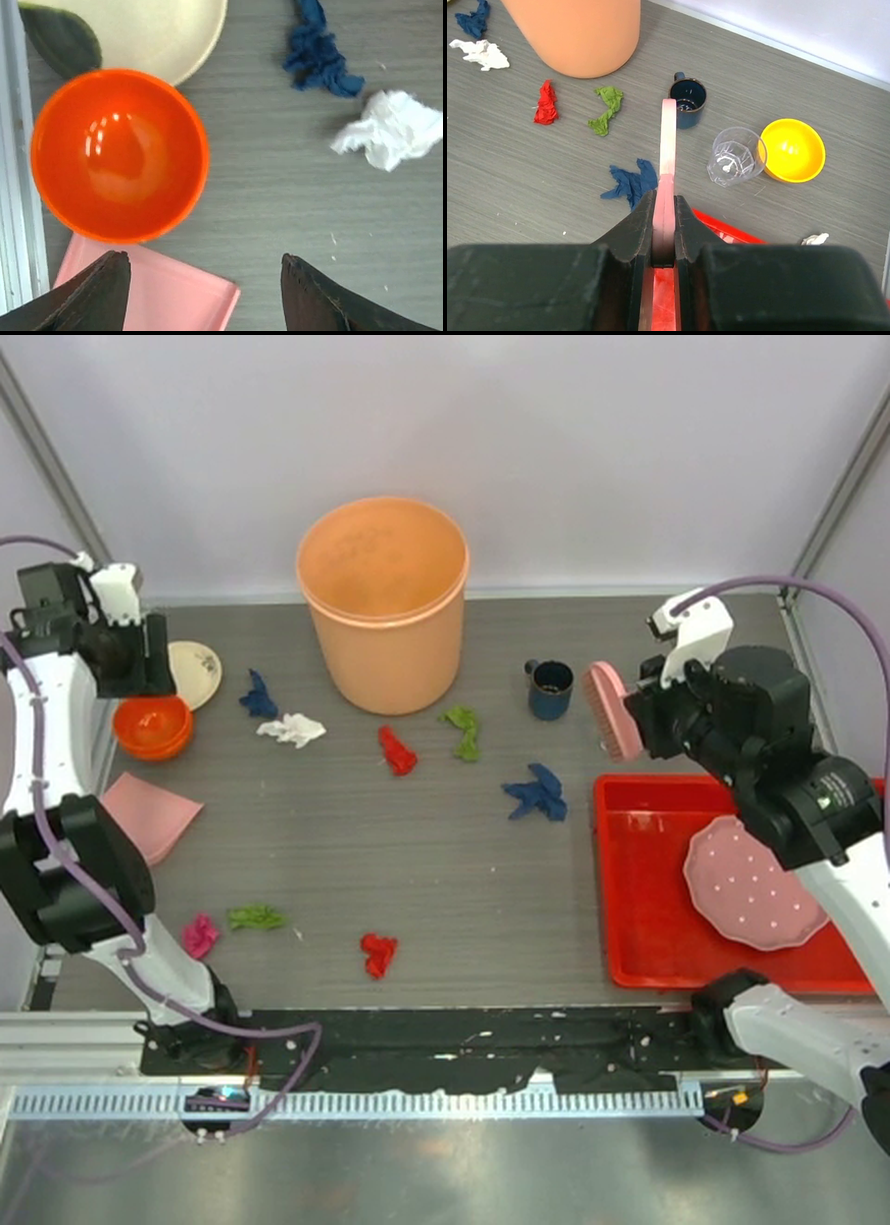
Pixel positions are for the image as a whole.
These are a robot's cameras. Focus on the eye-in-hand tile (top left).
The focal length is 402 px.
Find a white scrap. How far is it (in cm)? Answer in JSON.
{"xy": [393, 130], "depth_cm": 30.6}
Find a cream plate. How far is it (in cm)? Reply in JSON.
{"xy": [130, 10], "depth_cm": 30.1}
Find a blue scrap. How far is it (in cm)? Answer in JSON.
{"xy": [316, 41], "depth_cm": 29.6}
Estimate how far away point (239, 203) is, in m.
0.332
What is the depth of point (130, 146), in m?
0.284
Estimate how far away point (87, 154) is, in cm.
27.7
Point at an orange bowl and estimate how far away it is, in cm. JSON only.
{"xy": [121, 155], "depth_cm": 28.4}
